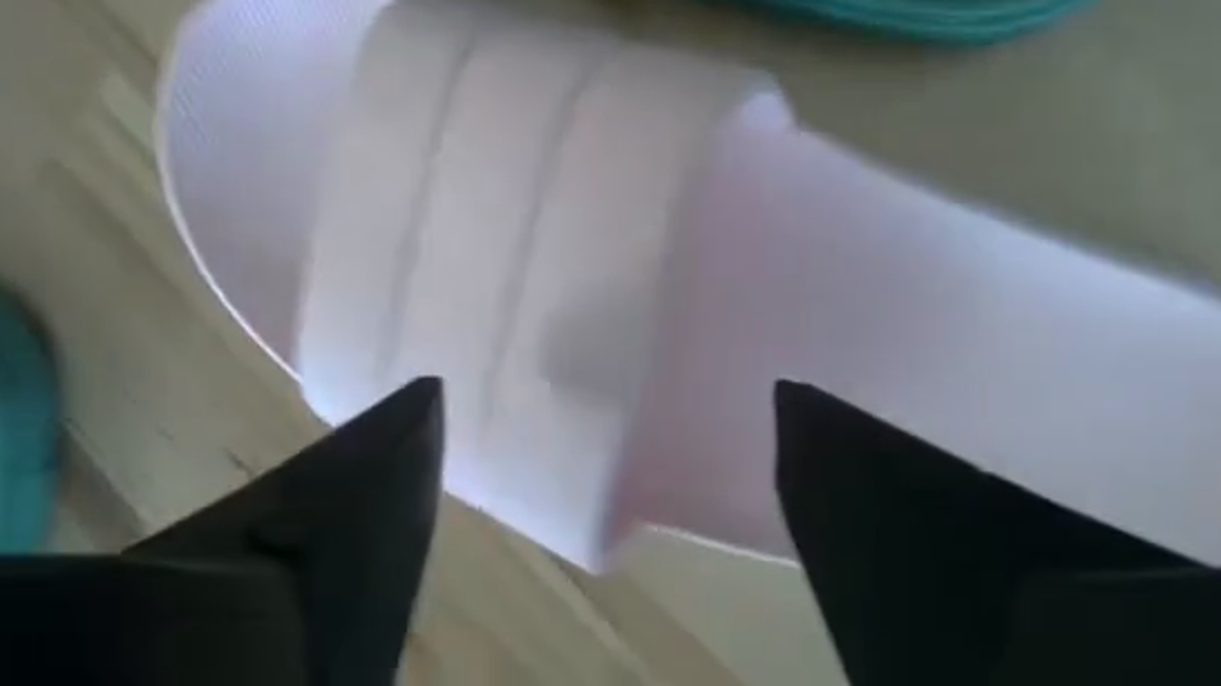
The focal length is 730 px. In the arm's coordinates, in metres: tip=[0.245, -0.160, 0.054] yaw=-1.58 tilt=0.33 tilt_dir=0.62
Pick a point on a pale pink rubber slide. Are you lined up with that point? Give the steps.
Pale pink rubber slide: at (513, 204)
Where the gripper would land: (625, 408)
Gap right in the picture ≈ -0.019 m
Gap up in the picture ≈ 0.032 m
Picture right, in the arm's axes = (cos(yaw), sin(yaw)) = (cos(-1.58), sin(-1.58)) = (-0.009, -1.000)
Picture up, in the arm's axes = (-sin(yaw), cos(yaw)) = (1.000, -0.009)
Move = gap right × picture right + gap up × picture up = -0.019 × (-0.009, -1.000) + 0.032 × (1.000, -0.009) = (0.032, 0.019) m
Target = tip + move = (0.245, -0.160) + (0.032, 0.019) = (0.277, -0.141) m
Length of the move = √(0.032² + 0.019²) = 0.037 m
Lined up (within 0.02 m)? 0.037 ≥ 0.02, so no
